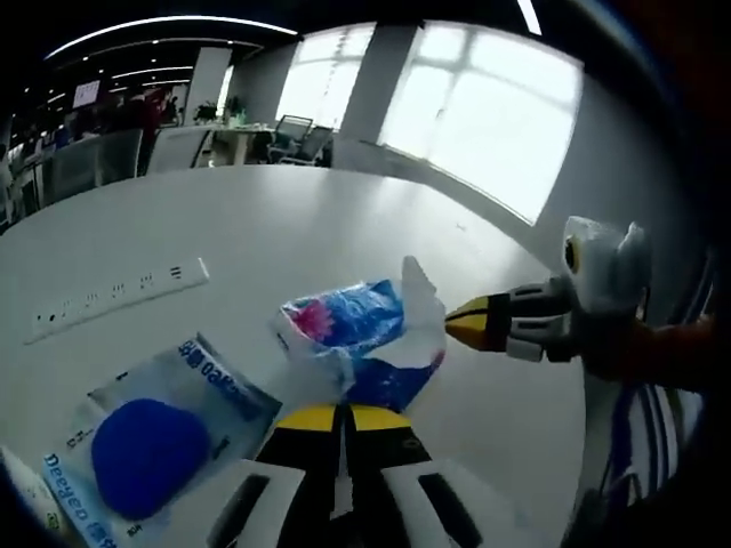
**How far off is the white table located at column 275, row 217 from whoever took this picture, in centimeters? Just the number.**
40.1

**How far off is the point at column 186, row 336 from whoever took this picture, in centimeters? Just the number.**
18.9

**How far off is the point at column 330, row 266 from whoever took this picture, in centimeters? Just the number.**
32.8

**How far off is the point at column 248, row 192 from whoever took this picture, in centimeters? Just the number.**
46.2

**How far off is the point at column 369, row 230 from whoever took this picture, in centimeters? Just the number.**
44.8

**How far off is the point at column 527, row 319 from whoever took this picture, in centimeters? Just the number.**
16.8

